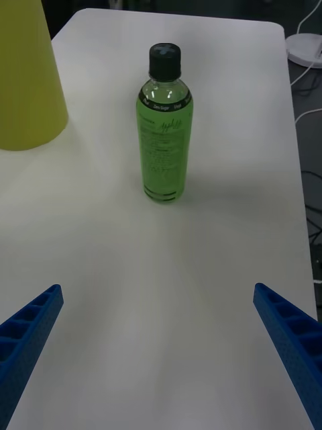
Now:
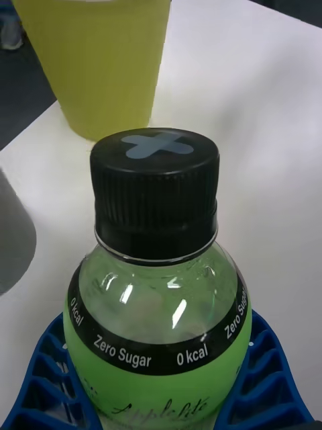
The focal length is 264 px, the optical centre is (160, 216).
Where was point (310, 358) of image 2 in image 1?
[269, 262]
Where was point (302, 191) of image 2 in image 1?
[221, 133]
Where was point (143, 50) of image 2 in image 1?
[24, 39]
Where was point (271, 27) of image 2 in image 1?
[158, 23]
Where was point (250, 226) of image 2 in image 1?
hidden
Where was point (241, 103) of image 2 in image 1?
hidden
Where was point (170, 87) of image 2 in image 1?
[80, 89]
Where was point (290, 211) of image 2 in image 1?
[215, 152]
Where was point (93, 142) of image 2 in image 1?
[18, 150]
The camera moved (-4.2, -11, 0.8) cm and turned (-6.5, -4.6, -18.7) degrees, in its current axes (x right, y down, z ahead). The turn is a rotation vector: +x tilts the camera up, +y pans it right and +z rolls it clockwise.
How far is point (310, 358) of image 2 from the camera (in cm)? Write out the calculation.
In image 1: (269, 262)
Lens distortion: small
Corrected for the turn = (269, 262) rotated by (6.5, 4.6, 18.7) degrees = (275, 269)
Disparity in y = 269 − 358 = -89 px
Pixels from centre = 269 − 216 = 53 px
Depth = (focal length × move down − pixels from centre × move ahead) / disparity = (264 × (-11) − 53 × 0.8) / (-89) = (-2904 − 42.4) / (-89) = -2946.4 / (-89) = 33.1 cm
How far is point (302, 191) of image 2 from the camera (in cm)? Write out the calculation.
In image 1: (221, 133)
Lens distortion: small
Corrected for the turn = (221, 133) rotated by (6.5, 4.6, 18.7) degrees = (277, 126)
Disparity in y = 126 − 191 = -65 px
Pixels from centre = 126 − 216 = -90 px
Depth = (focal length × move down − pixels from centre × move ahead) / disparity = (264 × (-11) − (-90) × 0.8) / (-65) = (-2904 − (-72)) / (-65) = -2832 / (-65) = 43.6 cm
